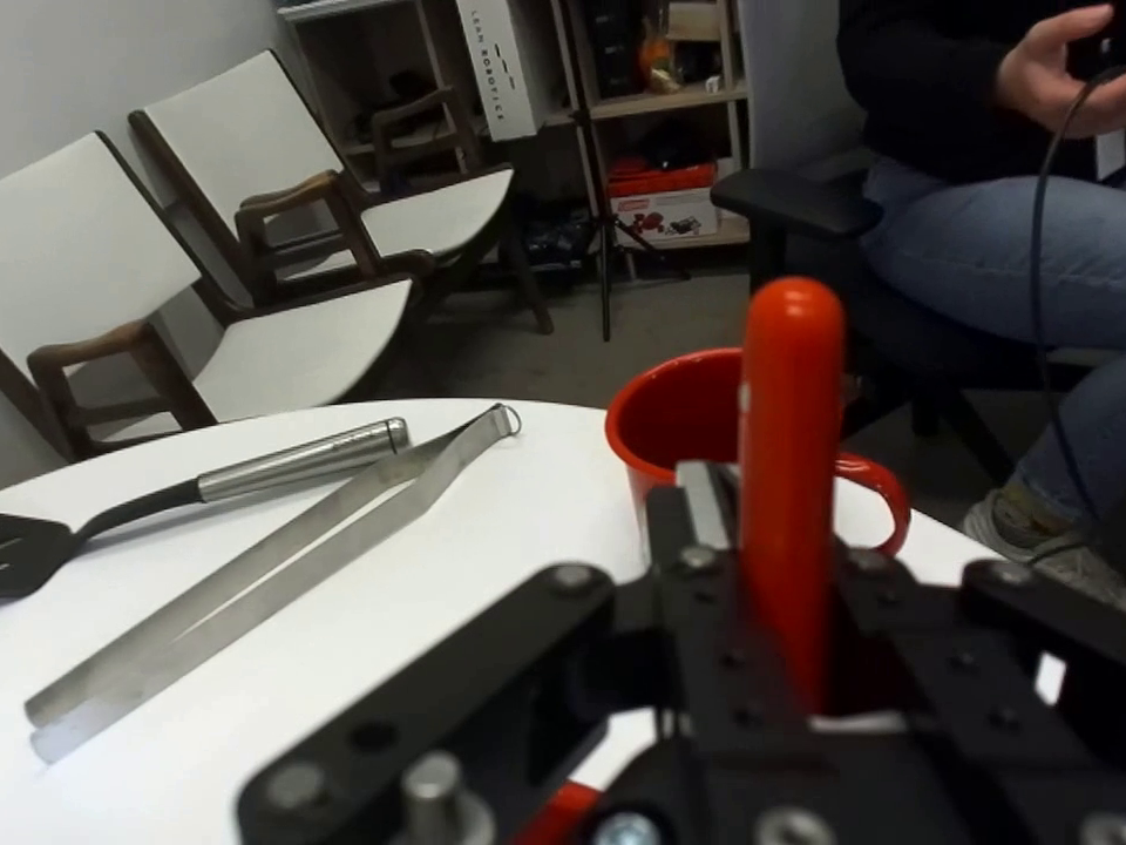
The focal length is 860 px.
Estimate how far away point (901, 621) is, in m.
0.108
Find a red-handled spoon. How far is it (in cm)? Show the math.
Position in the image: (791, 459)
Opposite edges: (740, 492), (832, 496)
Apparent span = √((832 - 740)² + (496 - 492)²) = 92 px
True span ≈ 1.2 cm
Distance = focal length × true span / apparent span = 860 × 1.2 / 92 = 11.2 cm
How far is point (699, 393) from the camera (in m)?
0.375
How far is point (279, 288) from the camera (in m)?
1.776
